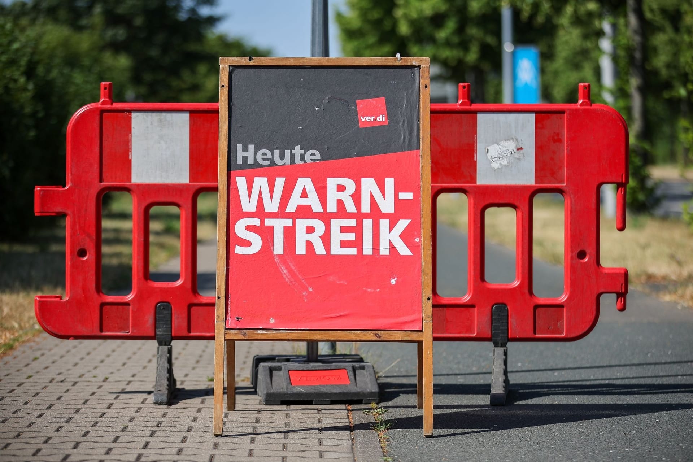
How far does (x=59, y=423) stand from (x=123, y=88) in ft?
141

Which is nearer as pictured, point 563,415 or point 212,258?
point 563,415

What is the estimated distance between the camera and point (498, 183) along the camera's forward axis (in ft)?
37.2

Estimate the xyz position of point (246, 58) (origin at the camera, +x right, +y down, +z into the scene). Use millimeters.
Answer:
(-544, -937, 10125)

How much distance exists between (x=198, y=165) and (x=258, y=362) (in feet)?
5.73

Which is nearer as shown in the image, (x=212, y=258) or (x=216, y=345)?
(x=216, y=345)

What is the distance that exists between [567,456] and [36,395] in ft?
12.6

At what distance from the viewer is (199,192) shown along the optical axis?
1125cm

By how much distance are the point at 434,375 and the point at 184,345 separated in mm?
3065

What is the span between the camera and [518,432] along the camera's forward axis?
404 inches

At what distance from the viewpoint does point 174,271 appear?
25.7 meters

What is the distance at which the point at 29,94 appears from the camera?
28187 mm

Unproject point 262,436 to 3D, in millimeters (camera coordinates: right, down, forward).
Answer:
(-445, 1094, 9914)

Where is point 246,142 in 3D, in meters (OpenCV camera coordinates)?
(-0.55, -0.48, 10.18)

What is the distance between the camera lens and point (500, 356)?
11555 millimetres

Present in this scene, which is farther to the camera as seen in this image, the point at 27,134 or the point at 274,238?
the point at 27,134

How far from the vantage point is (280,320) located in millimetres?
9984

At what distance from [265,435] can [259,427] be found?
36cm

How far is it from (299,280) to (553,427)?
1697 millimetres

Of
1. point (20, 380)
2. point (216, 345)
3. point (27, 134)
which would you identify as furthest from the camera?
point (27, 134)

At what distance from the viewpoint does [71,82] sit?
40.8m

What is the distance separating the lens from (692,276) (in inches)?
878

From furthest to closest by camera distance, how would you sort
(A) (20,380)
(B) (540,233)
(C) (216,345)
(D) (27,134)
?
1. (B) (540,233)
2. (D) (27,134)
3. (A) (20,380)
4. (C) (216,345)
